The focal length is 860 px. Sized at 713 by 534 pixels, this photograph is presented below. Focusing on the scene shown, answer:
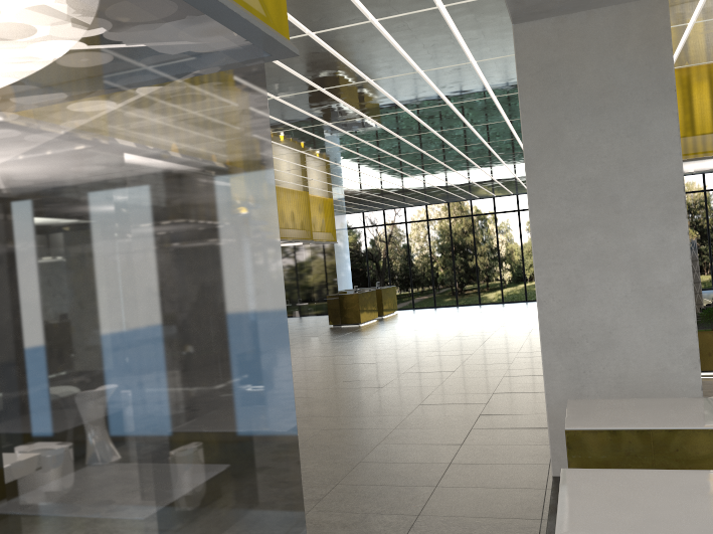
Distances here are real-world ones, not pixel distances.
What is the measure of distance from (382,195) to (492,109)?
2092 cm

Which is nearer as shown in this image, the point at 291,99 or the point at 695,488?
the point at 695,488

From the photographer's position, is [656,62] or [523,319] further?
[523,319]

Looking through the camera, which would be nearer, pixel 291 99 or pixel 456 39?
pixel 456 39

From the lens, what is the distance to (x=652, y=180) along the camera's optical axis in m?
10.5

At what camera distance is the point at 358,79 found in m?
15.2

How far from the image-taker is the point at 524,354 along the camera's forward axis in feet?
78.6

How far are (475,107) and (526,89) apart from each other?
885 centimetres

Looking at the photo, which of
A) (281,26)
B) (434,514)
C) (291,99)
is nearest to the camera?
(281,26)

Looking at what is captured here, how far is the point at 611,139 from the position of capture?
10573mm

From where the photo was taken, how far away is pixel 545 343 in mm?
10778

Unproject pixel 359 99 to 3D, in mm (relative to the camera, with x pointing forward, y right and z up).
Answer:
(16975, 23, 3236)

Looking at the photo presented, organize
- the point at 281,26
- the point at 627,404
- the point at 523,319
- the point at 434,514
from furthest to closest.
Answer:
the point at 523,319, the point at 434,514, the point at 627,404, the point at 281,26

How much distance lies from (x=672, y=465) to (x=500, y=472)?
3.73m

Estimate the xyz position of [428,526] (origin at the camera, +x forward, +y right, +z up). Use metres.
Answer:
(8.90, 0.69, -2.61)

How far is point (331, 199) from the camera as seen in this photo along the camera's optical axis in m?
39.7

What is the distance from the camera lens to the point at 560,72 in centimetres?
1068

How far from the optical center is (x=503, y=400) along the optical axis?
1654 cm

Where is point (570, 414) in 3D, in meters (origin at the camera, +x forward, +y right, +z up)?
(8.35, 1.89, -1.35)

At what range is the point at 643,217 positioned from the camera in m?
10.5

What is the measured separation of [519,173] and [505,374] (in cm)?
1803

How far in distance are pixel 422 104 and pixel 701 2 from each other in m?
6.08

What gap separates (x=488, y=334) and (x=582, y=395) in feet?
66.5
